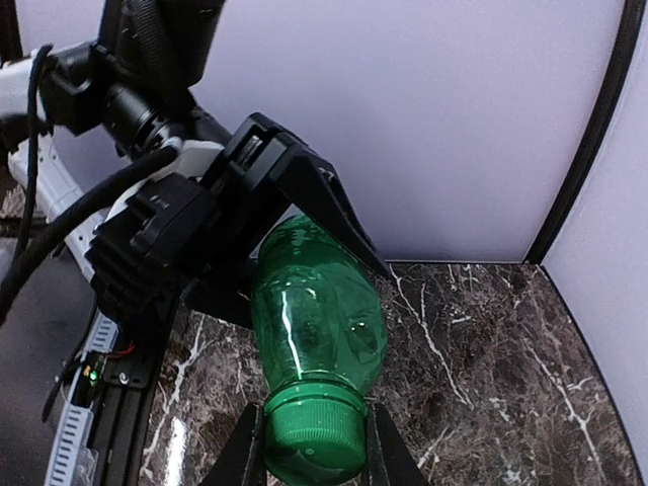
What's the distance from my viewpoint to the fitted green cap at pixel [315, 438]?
7.6 cm.
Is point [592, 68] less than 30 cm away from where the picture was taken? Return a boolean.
False
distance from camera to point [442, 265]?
62.0 cm.
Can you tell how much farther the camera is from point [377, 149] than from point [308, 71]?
8.3 cm.
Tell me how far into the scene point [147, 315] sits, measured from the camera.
43.6 cm.
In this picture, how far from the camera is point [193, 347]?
45.4 cm.
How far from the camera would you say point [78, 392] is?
37.0 cm.
